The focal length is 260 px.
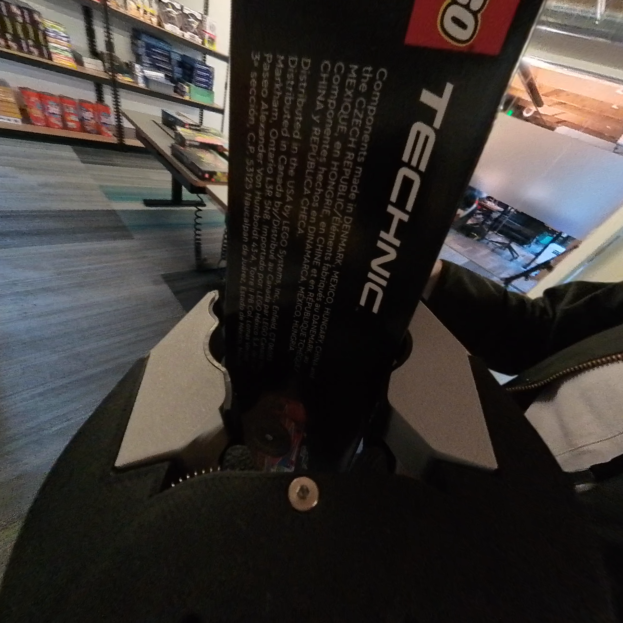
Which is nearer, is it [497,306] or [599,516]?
[599,516]

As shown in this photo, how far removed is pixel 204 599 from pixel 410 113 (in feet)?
0.33

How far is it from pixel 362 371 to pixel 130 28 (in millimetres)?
4517

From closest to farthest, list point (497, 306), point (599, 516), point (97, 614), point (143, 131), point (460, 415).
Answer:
point (97, 614) < point (460, 415) < point (599, 516) < point (497, 306) < point (143, 131)

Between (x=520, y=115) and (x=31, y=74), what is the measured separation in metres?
6.02

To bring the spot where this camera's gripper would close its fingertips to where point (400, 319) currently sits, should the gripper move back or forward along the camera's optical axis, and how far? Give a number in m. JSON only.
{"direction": "back", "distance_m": 0.068}

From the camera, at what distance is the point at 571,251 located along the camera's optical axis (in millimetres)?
3676

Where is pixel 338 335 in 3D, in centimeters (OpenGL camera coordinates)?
(1.0, -0.9, -9.3)

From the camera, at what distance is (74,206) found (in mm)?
2026

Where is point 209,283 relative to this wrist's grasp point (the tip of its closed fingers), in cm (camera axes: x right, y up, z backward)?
(-74.1, 18.9, -174.0)

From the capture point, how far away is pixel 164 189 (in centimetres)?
268.3

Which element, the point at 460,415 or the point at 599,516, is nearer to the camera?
the point at 460,415

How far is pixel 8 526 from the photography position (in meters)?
0.81

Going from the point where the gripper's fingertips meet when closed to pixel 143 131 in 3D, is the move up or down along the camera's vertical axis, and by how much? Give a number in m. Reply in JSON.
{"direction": "up", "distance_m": 1.165}

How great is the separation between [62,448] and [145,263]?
1.21 metres

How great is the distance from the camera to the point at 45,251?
5.326 feet

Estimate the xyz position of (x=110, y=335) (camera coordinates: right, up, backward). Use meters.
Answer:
(-1.047, -0.127, -1.360)

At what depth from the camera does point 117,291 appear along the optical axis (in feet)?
5.17

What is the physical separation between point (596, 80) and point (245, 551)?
5.75 meters

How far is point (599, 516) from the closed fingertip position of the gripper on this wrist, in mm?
288

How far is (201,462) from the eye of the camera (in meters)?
0.07

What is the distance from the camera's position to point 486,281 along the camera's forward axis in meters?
0.35

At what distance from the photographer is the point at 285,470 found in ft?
0.42

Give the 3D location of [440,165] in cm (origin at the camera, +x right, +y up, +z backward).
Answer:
(3.2, 3.6, -6.4)

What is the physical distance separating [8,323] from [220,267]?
3.773ft

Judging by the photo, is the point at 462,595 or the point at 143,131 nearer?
the point at 462,595

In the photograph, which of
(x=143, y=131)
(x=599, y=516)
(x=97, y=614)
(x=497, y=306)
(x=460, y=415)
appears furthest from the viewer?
(x=143, y=131)
